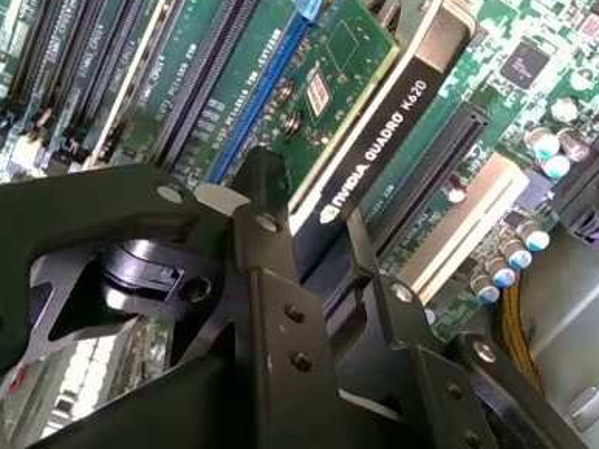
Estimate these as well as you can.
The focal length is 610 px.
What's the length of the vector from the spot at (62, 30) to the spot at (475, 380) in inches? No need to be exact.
Approximately 6 inches
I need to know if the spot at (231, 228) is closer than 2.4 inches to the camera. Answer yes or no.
No
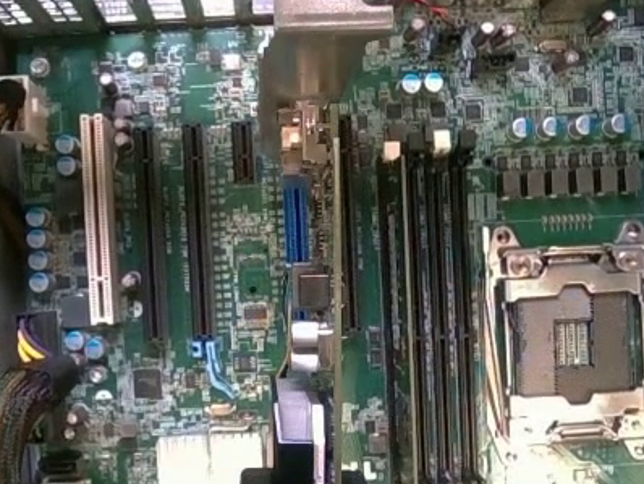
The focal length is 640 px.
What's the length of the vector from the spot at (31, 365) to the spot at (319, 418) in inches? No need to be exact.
Approximately 4 inches
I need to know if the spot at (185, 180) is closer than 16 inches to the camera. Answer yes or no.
Yes
